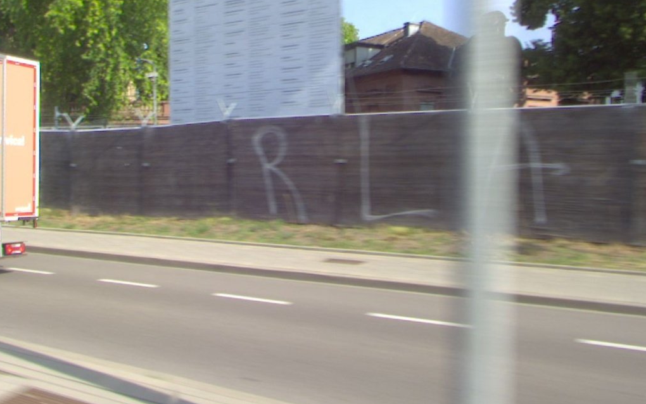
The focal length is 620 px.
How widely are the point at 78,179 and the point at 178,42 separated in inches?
169

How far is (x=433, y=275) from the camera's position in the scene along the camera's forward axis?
8586mm

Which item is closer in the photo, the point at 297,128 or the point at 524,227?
the point at 524,227

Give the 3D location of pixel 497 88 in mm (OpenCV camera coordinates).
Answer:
(659, -418, 2424)

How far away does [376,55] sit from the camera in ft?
140

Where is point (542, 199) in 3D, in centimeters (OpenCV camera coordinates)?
(353, -5, 1046)

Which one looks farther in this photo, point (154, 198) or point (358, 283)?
point (154, 198)

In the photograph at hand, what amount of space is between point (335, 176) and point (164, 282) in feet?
15.5

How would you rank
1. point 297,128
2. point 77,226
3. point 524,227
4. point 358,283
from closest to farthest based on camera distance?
point 358,283
point 524,227
point 297,128
point 77,226

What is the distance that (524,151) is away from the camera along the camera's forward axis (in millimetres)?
10409

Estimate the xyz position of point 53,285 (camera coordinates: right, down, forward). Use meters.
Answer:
(-3.42, 1.03, 7.65)

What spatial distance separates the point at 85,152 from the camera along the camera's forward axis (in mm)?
15014

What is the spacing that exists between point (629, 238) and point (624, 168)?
1.02 meters

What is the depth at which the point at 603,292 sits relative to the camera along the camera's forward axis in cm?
756

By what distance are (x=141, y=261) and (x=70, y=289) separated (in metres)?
2.56

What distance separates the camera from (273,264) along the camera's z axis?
9.29 m

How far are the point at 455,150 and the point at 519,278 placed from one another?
3.30 metres

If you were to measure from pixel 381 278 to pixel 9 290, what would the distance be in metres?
4.65

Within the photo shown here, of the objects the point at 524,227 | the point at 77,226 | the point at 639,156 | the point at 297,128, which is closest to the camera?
the point at 639,156

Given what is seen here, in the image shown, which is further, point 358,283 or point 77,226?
point 77,226

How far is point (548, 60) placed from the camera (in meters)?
32.3

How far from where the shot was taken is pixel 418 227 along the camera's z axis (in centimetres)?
1133

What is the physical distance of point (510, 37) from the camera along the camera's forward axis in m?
2.38
